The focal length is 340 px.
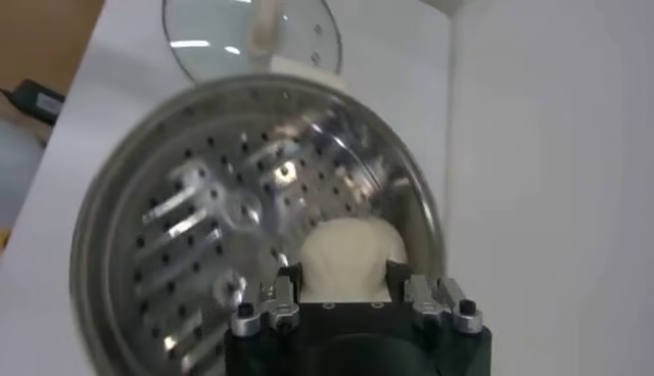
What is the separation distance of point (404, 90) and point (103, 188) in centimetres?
53.8

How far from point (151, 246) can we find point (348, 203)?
19.7 centimetres

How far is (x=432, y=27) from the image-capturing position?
708mm

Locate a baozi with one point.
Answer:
(347, 257)

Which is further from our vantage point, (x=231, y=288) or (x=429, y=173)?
(x=429, y=173)

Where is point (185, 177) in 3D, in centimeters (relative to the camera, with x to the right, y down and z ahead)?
(-13.6, -1.6, 31.6)

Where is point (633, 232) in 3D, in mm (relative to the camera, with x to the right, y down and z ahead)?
(336, 42, 369)

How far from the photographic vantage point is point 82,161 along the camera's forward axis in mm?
417

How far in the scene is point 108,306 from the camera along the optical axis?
25.6 centimetres

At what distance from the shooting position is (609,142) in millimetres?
411

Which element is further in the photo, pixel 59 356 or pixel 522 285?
pixel 522 285

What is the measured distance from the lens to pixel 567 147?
0.455m

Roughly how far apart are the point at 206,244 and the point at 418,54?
56.9 cm

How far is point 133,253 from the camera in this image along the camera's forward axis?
283 mm

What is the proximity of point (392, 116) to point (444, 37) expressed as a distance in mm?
255

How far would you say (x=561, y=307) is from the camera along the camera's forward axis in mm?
414

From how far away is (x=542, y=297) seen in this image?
43.8 centimetres

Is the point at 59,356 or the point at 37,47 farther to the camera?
the point at 37,47
